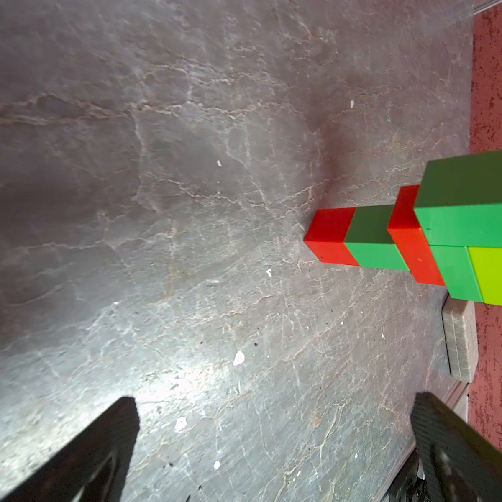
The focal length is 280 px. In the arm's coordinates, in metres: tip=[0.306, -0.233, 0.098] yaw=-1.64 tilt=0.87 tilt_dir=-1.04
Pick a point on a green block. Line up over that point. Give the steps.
Green block: pixel (469, 199)
Spot straight below the gripper: (167, 343)
Error right in the picture ≈ 0.091 m
Error up in the picture ≈ 0.071 m
Picture right, in the arm's axes = (cos(yaw), sin(yaw)) = (cos(-1.64), sin(-1.64)) = (-0.069, -0.998)
Picture up, in the arm's axes = (-sin(yaw), cos(yaw)) = (0.998, -0.069)
Move = error right × picture right + error up × picture up = 0.091 × (-0.069, -0.998) + 0.071 × (0.998, -0.069) = (0.065, -0.096) m
Target = tip + move = (0.306, -0.233) + (0.065, -0.096) = (0.371, -0.329) m
Distance to move = √(0.065² + (-0.096)²) = 0.116 m
Already lined up (within 0.02 m)? 0.116 ≥ 0.02, so no
